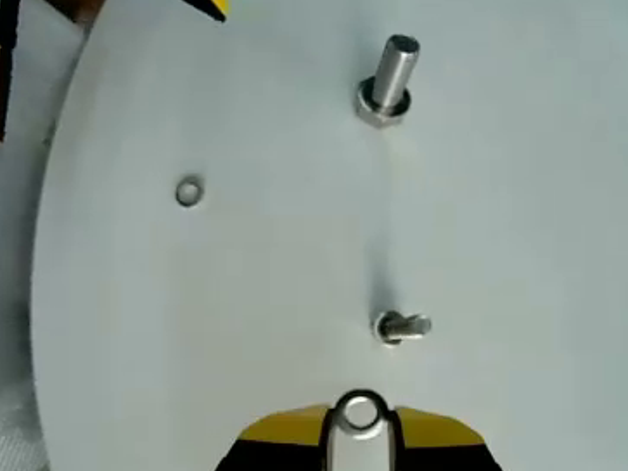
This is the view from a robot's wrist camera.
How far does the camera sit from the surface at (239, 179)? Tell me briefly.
21.9 cm from the camera.
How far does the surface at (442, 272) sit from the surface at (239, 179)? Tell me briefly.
That's roughly 13.4 cm.
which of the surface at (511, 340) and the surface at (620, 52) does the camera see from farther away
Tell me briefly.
The surface at (620, 52) is the farther one.
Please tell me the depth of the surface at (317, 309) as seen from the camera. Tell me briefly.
I'd say 20.0 cm.
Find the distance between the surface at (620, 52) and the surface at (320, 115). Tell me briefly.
About 40.4 cm.
